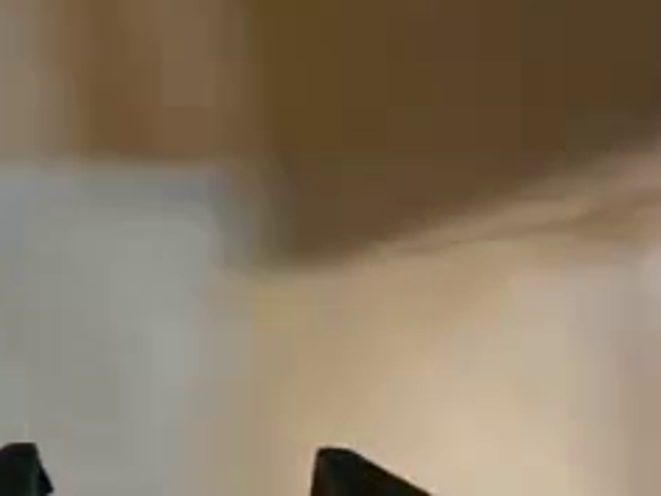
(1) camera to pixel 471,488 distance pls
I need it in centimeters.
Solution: 28.2 centimeters
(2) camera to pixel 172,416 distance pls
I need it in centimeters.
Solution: 24.8 centimeters
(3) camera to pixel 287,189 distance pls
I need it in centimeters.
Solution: 27.1 centimeters
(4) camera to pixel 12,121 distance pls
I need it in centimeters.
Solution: 24.3 centimeters
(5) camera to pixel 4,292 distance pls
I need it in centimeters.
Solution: 23.3 centimeters
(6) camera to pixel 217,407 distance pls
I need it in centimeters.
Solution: 25.5 centimeters
